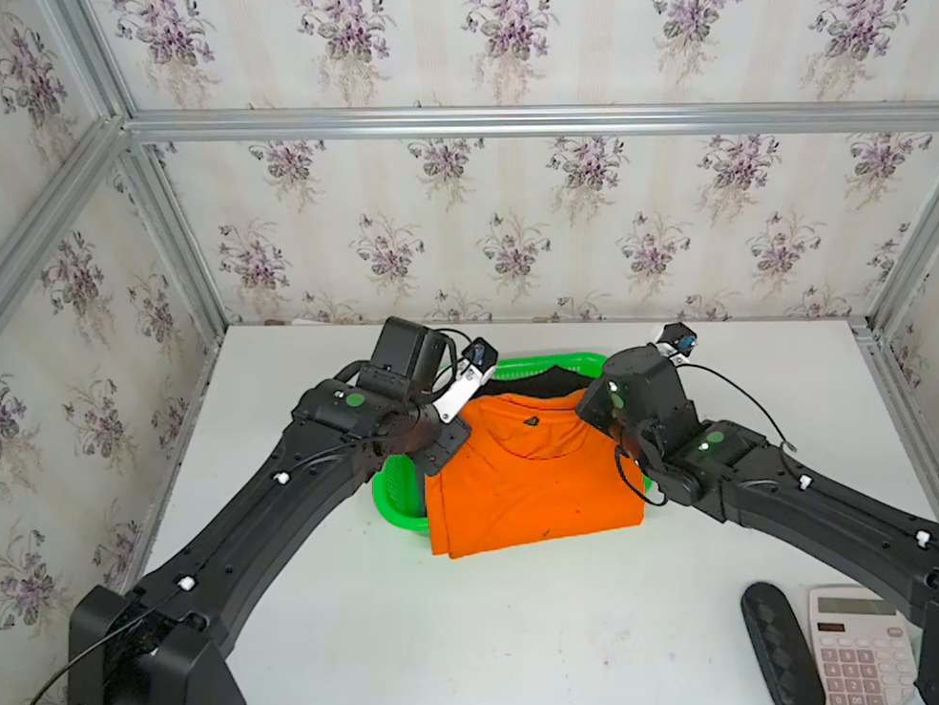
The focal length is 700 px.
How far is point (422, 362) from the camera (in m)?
0.647
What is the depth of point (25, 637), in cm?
80.6
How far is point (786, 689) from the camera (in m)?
0.816
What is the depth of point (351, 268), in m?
1.191
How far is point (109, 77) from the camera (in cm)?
90.2
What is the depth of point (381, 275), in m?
1.201
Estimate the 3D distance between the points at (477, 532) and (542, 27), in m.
0.654
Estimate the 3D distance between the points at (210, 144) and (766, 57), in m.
0.793
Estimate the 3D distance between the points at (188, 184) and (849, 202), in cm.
103.5
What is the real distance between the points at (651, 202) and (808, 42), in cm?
30.4
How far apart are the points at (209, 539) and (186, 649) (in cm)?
8.1
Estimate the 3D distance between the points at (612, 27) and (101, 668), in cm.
88.1
